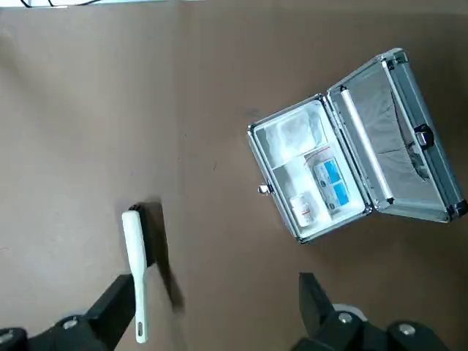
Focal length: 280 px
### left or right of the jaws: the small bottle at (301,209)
Right

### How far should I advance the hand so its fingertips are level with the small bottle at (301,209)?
39.3 cm

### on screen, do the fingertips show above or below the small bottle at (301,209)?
Below

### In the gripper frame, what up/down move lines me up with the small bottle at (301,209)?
5.5 cm down

